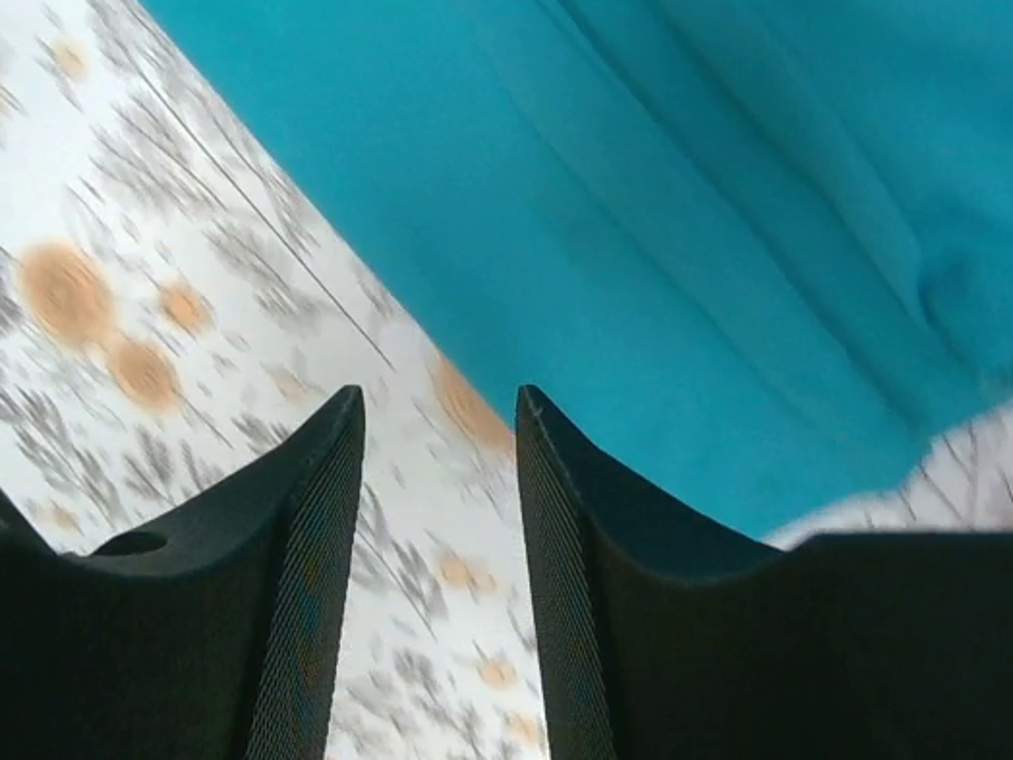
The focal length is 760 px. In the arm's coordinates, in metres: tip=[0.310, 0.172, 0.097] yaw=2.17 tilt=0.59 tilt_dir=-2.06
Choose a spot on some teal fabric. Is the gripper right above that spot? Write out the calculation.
Teal fabric: at (683, 120)
Spot straight below the gripper: (527, 272)
Offset right in the picture ≈ 0.040 m
Offset up in the picture ≈ 0.046 m
Picture right, in the arm's axes = (cos(yaw), sin(yaw)) = (cos(2.17), sin(2.17)) = (-0.564, 0.826)
Picture up, in the arm's axes = (-sin(yaw), cos(yaw)) = (-0.826, -0.564)
Move = offset right * picture right + offset up * picture up = 0.040 * (-0.564, 0.826) + 0.046 * (-0.826, -0.564) = (-0.061, 0.007) m
Goal = tip + move = (0.310, 0.172) + (-0.061, 0.007) = (0.249, 0.179) m
Length of the move = sqrt((-0.061)^2 + 0.007^2) = 0.061 m
Lined up (within 0.02 m)? 0.061 >= 0.02, so no
